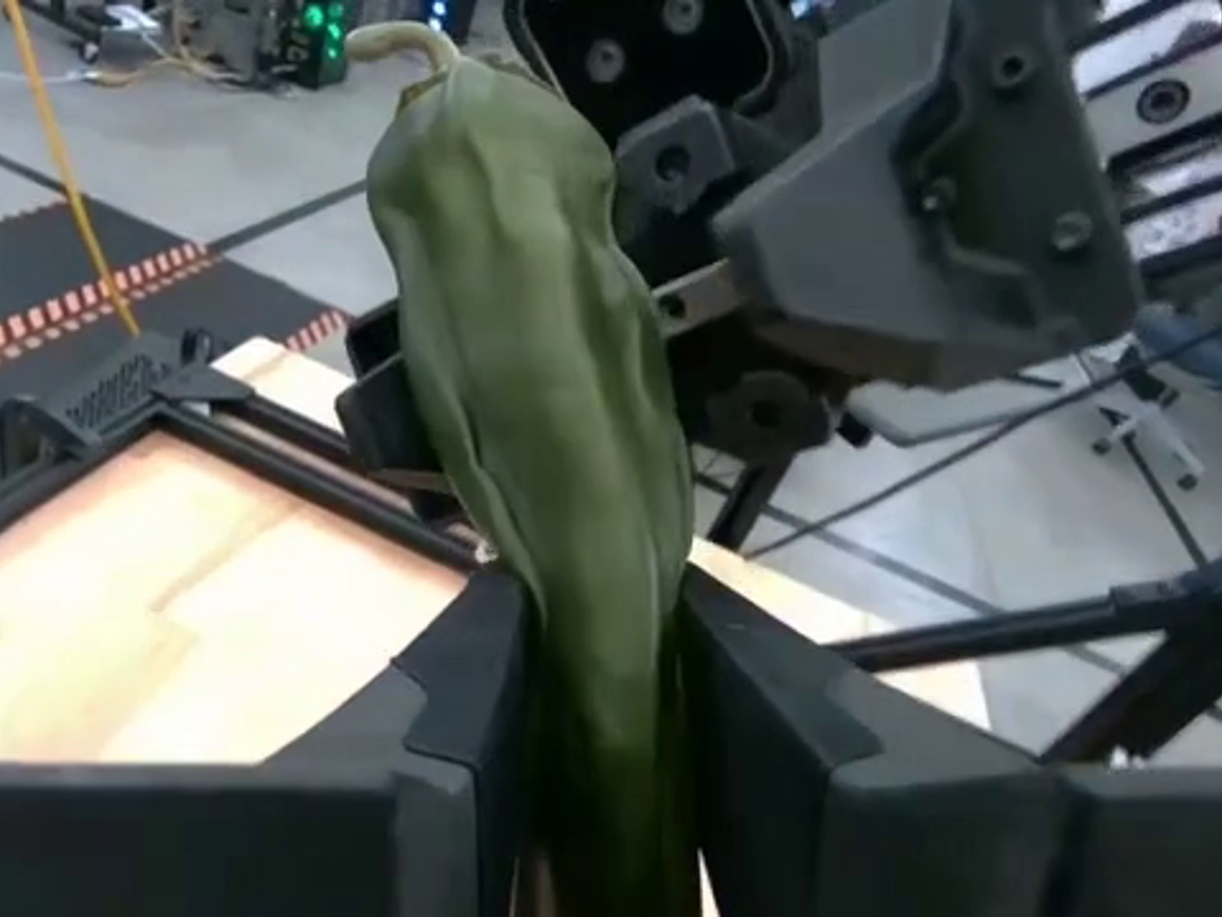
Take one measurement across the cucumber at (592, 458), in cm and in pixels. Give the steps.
Actual size ≈ 2.9 cm
Opposite edges: (455, 488), (684, 438)
Apparent size = √((684 - 455)² + (488 - 438)²) = 234 px
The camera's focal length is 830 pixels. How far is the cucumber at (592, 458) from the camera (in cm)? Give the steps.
Depth = focal length · actual size / apparent size = 830 · 2.9 / 234 = 10.3 cm
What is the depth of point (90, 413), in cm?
62.1
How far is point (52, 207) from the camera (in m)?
2.679
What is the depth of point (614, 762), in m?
0.090
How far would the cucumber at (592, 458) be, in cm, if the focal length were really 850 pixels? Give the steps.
Depth = focal length · actual size / apparent size = 850 · 2.9 / 234 = 10.5 cm
